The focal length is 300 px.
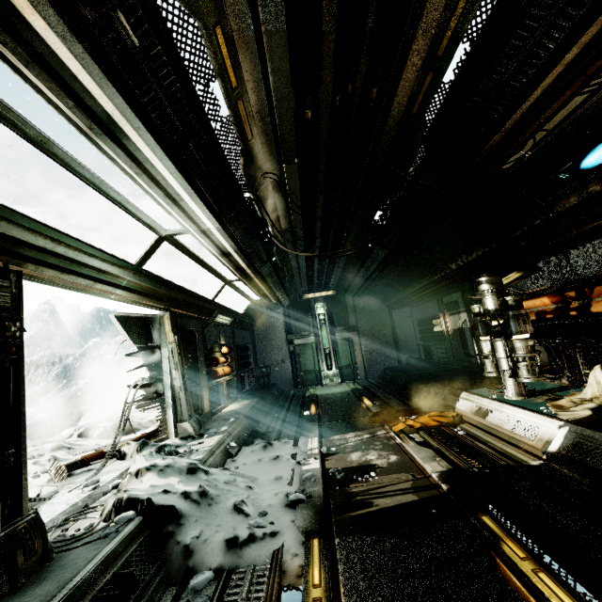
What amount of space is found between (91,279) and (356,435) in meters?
5.58

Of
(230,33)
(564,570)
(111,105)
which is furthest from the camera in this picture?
(564,570)

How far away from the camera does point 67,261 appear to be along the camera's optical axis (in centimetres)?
359

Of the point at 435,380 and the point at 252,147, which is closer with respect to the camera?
the point at 252,147

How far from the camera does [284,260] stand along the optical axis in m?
8.93

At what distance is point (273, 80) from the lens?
11.1 ft

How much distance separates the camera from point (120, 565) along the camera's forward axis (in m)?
2.65

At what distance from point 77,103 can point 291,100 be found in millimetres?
2300

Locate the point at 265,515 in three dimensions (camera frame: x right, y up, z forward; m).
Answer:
(-0.42, -2.56, 3.58)

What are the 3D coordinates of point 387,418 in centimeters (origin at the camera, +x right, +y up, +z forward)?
(200, -273, 701)

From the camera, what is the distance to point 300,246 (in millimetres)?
9094

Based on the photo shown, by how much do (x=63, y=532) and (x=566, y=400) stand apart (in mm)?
7034

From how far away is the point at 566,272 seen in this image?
5891 millimetres

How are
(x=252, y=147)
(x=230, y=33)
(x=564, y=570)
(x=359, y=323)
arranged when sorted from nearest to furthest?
1. (x=230, y=33)
2. (x=252, y=147)
3. (x=564, y=570)
4. (x=359, y=323)

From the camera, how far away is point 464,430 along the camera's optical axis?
18.8 ft

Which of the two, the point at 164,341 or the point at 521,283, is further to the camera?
the point at 521,283

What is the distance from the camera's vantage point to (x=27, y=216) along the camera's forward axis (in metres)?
2.91

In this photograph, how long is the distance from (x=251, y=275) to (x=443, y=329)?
26.1 feet

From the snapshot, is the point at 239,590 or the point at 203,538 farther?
the point at 203,538

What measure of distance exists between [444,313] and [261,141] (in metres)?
9.99

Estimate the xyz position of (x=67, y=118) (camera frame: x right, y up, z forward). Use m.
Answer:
(-1.89, 1.47, 2.43)

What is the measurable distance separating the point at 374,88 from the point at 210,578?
5.26 meters

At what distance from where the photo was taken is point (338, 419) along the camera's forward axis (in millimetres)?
7832
